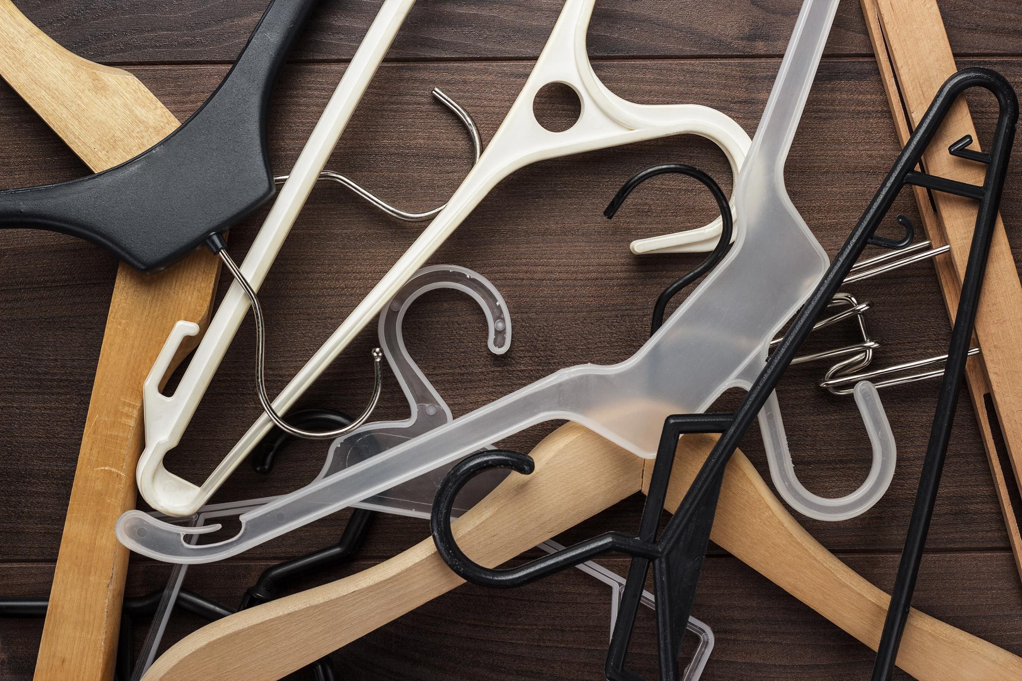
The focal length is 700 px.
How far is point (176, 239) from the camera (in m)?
0.254
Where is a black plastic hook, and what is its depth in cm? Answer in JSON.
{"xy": [713, 253], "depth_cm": 25.4}
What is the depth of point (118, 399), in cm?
26.4
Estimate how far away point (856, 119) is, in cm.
29.2
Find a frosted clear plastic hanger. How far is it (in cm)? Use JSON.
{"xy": [421, 395], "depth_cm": 27.3}
